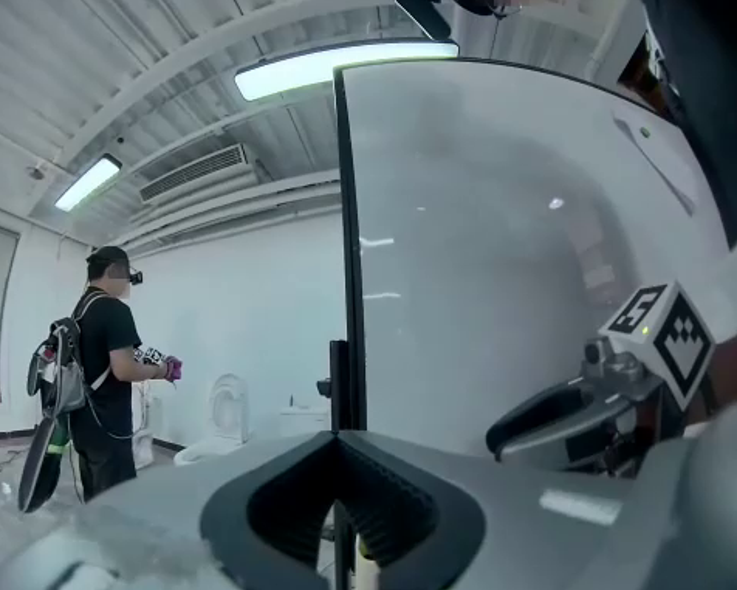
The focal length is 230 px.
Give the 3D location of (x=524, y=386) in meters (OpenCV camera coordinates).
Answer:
(0.193, 0.107, 0.256)

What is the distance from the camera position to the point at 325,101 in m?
1.315

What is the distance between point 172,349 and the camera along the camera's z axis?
168.4cm

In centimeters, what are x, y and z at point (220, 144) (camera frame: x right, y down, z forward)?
(-107.8, -119.0, 140.6)

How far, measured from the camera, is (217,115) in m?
1.189

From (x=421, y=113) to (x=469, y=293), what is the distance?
0.962 feet

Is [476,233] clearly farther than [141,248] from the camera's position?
No

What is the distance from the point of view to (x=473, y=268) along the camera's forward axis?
283 millimetres

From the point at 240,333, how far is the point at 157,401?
1.209 m

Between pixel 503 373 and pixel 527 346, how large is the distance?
0.045m

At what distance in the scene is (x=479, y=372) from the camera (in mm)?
261

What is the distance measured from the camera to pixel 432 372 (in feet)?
0.861

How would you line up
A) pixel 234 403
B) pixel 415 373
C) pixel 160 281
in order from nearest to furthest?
pixel 415 373 < pixel 234 403 < pixel 160 281

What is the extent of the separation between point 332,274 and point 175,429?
2091 millimetres

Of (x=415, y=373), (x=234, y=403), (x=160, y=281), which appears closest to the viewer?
(x=415, y=373)

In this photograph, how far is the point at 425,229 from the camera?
0.964 feet

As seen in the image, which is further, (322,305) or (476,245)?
(322,305)

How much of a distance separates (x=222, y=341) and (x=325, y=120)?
6.335 feet

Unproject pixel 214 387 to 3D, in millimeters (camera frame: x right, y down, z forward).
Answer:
(-1200, 739, 1505)

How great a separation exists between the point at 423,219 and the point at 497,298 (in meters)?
0.133

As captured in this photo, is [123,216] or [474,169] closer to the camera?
[474,169]

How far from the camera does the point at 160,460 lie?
1.360 meters

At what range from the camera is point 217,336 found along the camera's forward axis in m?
1.709
